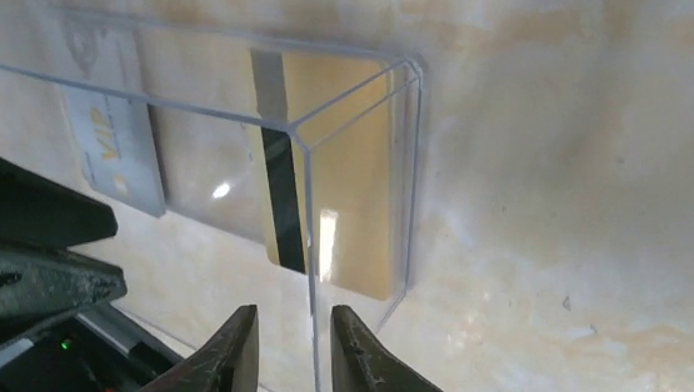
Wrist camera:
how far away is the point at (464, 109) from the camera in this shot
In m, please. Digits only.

0.161

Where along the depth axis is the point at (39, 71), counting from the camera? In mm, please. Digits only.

269

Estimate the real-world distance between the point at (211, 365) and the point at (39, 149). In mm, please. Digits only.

271

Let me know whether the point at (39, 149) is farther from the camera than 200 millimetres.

yep

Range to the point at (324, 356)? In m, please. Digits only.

0.251

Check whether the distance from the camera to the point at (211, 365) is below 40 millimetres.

nope

